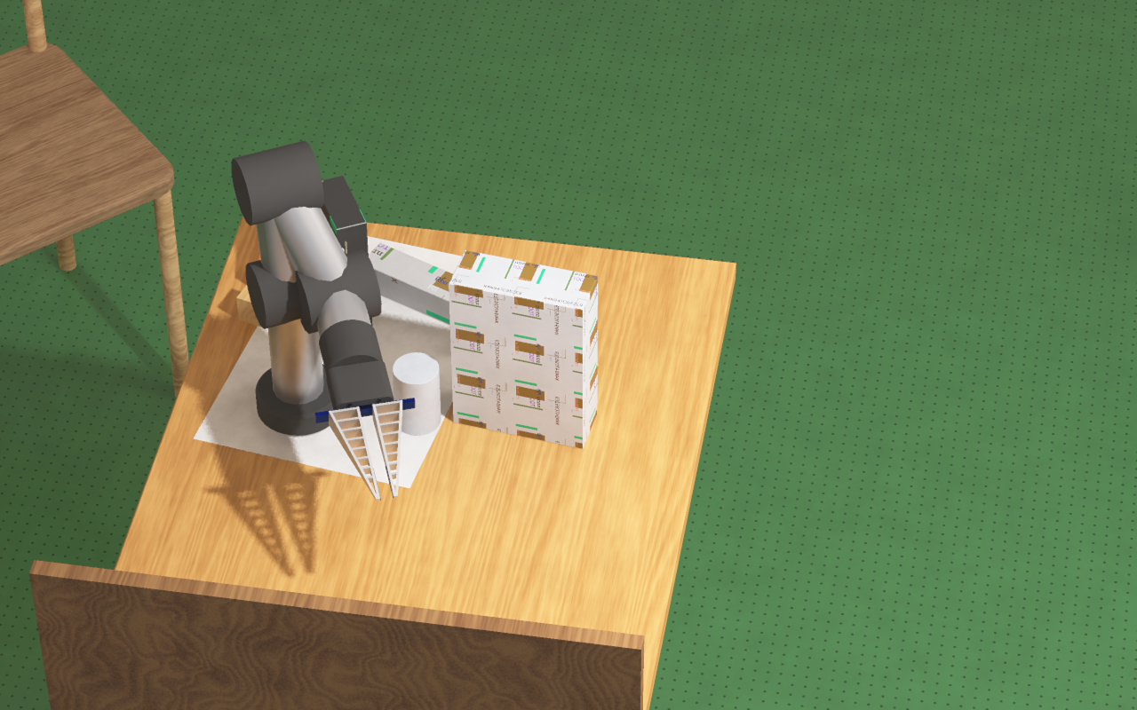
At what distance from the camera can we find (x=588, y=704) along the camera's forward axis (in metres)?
3.675

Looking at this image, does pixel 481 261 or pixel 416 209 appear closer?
pixel 481 261

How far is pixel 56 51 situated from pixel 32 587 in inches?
73.40

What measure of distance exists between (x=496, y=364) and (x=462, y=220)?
1.732 m

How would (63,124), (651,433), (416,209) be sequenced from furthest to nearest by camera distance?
(416,209) → (63,124) → (651,433)

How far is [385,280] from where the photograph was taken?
4.323 meters

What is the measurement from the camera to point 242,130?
5978mm

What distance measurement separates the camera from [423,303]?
4.307 metres

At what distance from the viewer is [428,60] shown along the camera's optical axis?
6.120 meters

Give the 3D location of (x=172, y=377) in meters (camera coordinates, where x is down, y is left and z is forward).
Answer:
(0.036, 0.634, 5.525)

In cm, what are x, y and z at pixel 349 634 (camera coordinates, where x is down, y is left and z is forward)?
(29.7, 23.3, 366.3)

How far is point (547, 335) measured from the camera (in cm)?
403.3

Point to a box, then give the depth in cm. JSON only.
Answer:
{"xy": [524, 348], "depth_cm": 405.9}

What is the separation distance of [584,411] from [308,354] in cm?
33.5

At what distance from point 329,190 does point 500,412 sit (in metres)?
0.352

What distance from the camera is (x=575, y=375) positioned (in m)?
4.065

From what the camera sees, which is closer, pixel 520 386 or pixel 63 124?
pixel 520 386

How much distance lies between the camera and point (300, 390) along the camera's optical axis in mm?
4137
